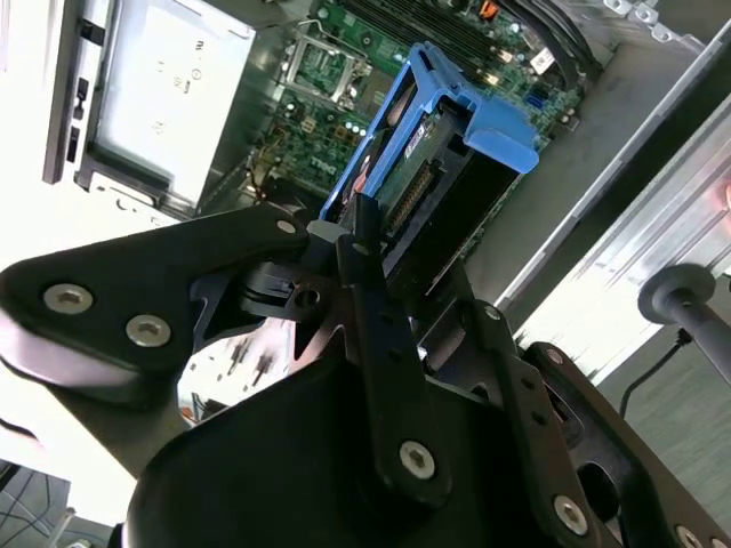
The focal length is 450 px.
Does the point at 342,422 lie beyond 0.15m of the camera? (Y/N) N.
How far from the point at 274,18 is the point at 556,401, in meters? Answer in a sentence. The point at 556,401 and the point at 274,18 sit about 0.332m from each other.
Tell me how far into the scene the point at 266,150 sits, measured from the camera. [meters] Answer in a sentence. The photo places the point at 266,150 at a depth of 0.445m.
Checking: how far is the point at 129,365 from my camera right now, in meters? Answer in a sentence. The distance from the camera to the point at 129,365 is 0.063m.
